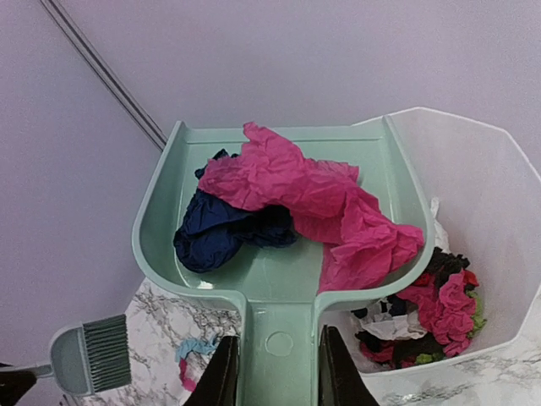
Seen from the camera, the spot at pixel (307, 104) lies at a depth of 45.7 cm.
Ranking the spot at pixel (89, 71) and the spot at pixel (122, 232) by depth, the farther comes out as the spot at pixel (122, 232).
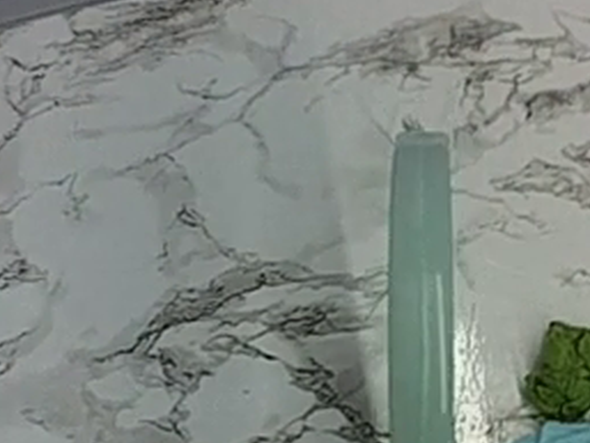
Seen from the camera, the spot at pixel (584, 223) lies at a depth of 35.1 cm.
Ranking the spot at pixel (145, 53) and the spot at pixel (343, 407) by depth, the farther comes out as the spot at pixel (145, 53).
